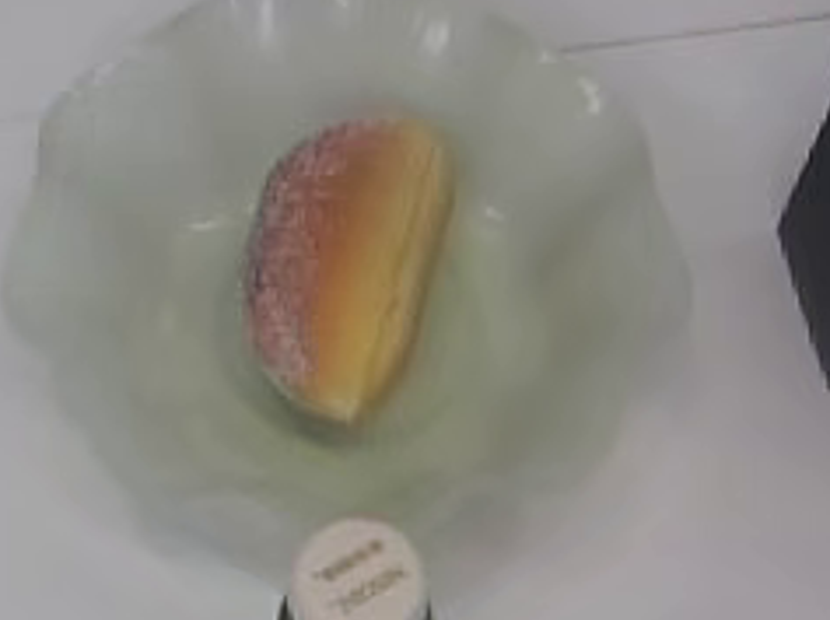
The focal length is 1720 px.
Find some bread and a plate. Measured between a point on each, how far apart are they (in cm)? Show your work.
Bread: pixel (355, 211), depth ≈ 55.4 cm
Plate: pixel (565, 288), depth ≈ 59.9 cm
Difference in the image plane ≈ 7.2 cm
Depth difference = 59.9 − 55.4 = 4.5 cm
Straight-line distance = √(difference in the image plane² + depth difference²) = √(7.2² + 4.5²) = 8.5 cm
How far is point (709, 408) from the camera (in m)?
0.61
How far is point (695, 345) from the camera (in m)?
0.62
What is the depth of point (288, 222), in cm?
55.1
